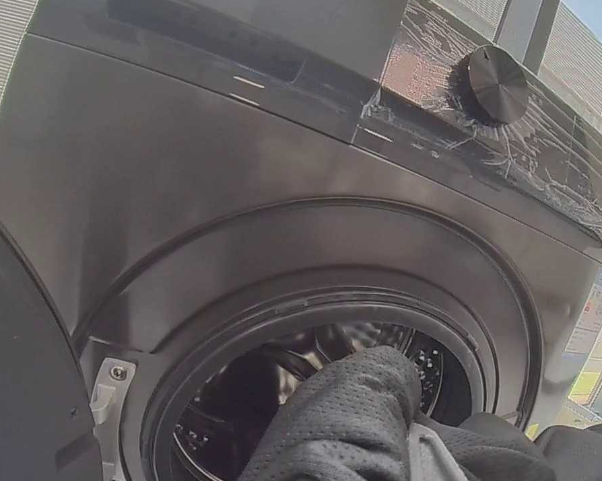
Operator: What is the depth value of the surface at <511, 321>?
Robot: 28 centimetres
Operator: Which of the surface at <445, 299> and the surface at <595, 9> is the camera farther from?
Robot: the surface at <595, 9>
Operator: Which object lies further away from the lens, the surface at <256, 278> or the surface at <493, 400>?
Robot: the surface at <493, 400>
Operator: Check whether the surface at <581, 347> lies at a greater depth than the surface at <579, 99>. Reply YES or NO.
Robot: NO
